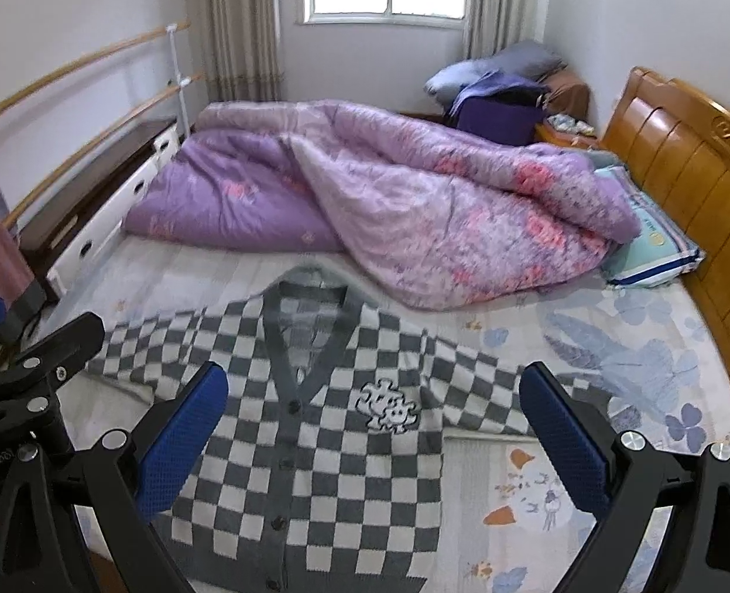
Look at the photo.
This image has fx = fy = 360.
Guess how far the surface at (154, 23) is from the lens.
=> about 1855 mm
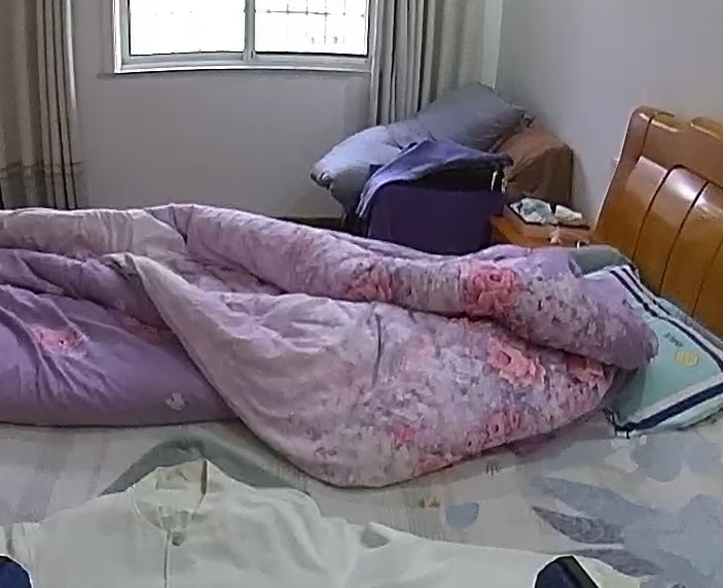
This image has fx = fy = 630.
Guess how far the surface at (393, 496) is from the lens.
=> about 1057 mm
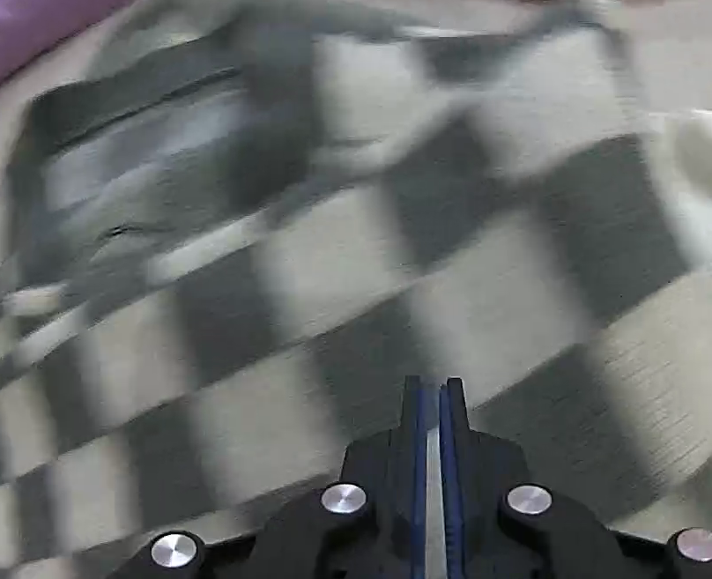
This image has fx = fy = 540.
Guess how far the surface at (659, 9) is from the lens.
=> about 280 mm
